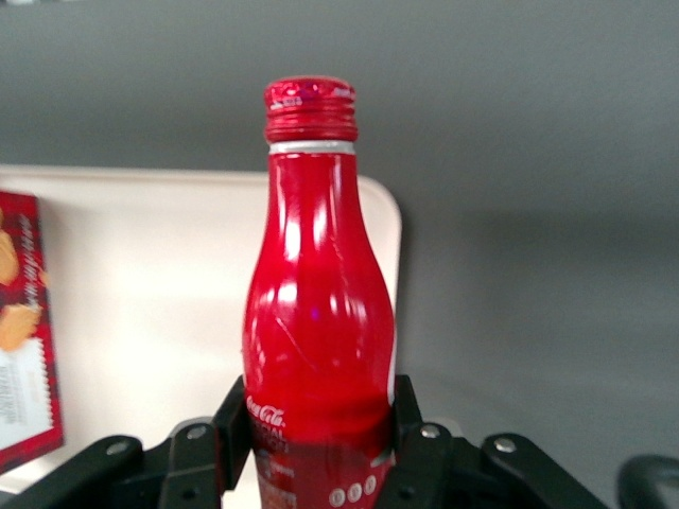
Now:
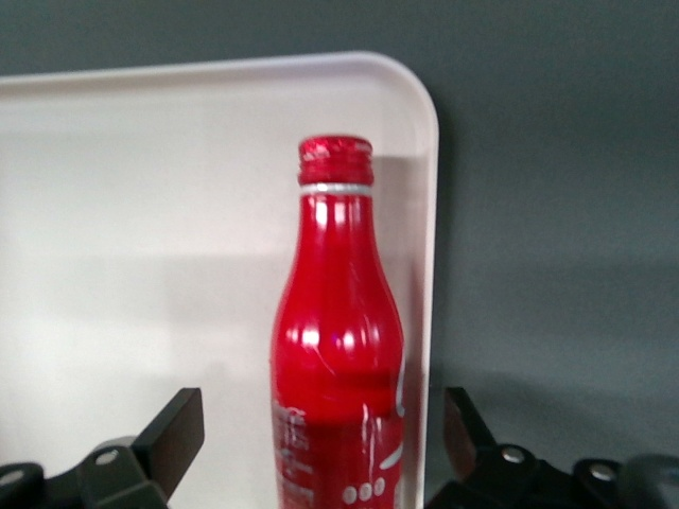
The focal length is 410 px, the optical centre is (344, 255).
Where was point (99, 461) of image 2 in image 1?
on the gripper
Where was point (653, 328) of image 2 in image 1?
[531, 354]
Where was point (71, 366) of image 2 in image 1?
[139, 366]
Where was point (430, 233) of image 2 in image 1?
[395, 287]
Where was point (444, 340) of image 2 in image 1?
[401, 357]
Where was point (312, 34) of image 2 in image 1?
hidden
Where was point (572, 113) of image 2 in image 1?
[485, 217]
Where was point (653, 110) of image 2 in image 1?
[532, 219]
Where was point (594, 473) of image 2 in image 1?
on the gripper
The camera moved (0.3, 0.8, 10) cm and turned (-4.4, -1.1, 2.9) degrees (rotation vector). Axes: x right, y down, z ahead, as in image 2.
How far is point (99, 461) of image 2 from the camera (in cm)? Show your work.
In image 1: it moves with the camera, so can't triangulate
Depth ≈ 9.5 cm
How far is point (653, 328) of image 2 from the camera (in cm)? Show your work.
In image 1: (531, 354)
Lens distortion: small
With the camera's turn undone = (531, 354) rotated by (4.4, 1.1, -2.9) degrees = (542, 312)
Shift in x = 542 − 653 = -111 px
Pixels from centre = 542 − 344 = 198 px
Depth = (focal length × move right − pixels from centre × move ahead) / shift = (410 × 0.3 − 198 × 10) / (-111) = (123 − 1980) / (-111) = -1857 / (-111) = 16.7 cm
